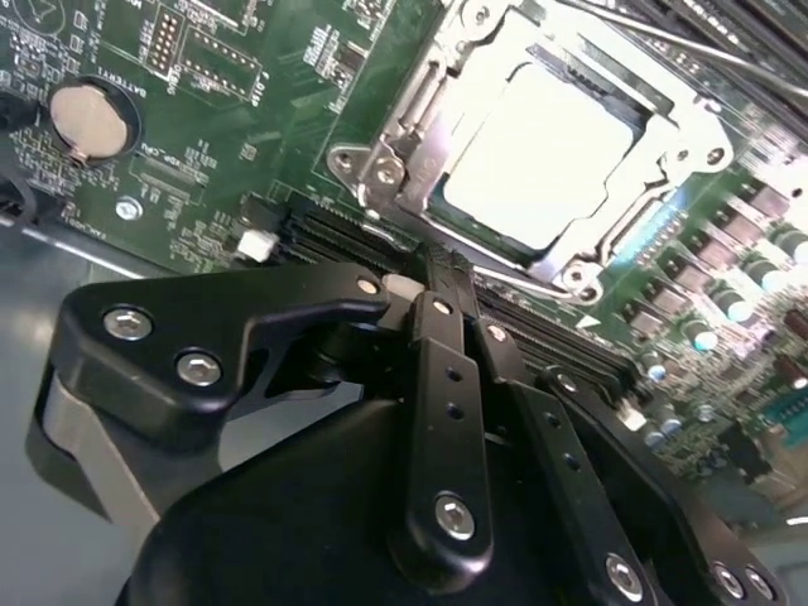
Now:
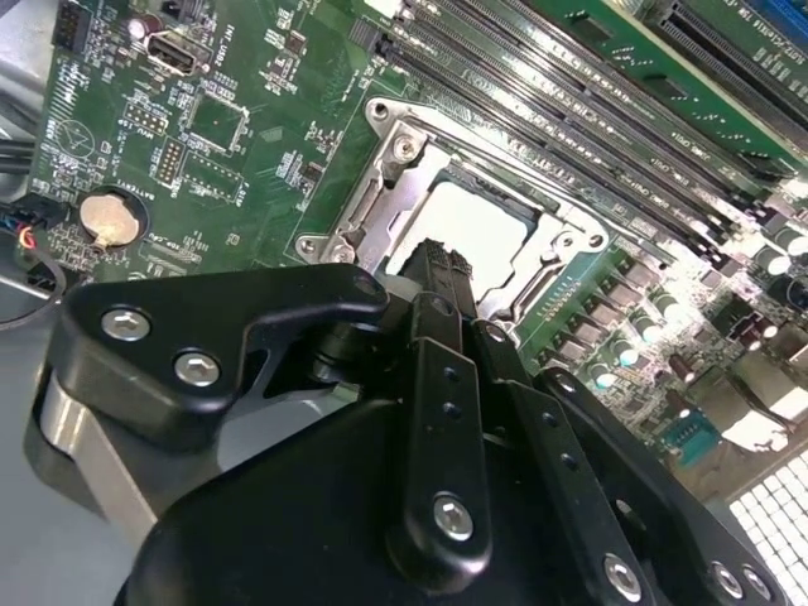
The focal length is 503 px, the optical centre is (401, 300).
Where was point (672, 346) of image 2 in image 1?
[791, 299]
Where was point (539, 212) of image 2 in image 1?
[648, 113]
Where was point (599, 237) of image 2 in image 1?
[720, 152]
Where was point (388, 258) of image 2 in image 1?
[447, 175]
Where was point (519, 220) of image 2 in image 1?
[622, 123]
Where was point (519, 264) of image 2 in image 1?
[615, 186]
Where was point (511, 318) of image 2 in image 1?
[598, 259]
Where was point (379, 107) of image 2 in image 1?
out of view
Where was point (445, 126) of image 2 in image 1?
out of view
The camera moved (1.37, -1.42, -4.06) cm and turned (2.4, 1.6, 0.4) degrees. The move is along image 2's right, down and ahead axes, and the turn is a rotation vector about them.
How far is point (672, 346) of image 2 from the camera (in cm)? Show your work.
Same point in image 1: (791, 299)
Lens distortion: small
Corrected for the turn = (791, 299) rotated by (-2.4, -1.6, -0.4) degrees = (769, 317)
Parallax in x = 769 - 672 = 97 px
Pixels from centre = 769 - 401 = 368 px
Depth = (focal length · move right - pixels from centre · move ahead) / parallax = (503 · 1.37 - 368 · (-4.06)) / 97 = (689.11 - (-1494.08)) / 97 = 2183.19 / 97 = 22.5 cm
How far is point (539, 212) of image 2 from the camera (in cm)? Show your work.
Same point in image 1: (648, 113)
Lens distortion: small
Corrected for the turn = (648, 113) rotated by (-2.4, -1.6, -0.4) degrees = (626, 137)
Parallax in x = 626 - 539 = 87 px
Pixels from centre = 626 - 401 = 225 px
Depth = (focal length · move right - pixels from centre · move ahead) / parallax = (503 · 1.37 - 225 · (-4.06)) / 87 = (689.11 - (-913.5)) / 87 = 1602.61 / 87 = 18.4 cm
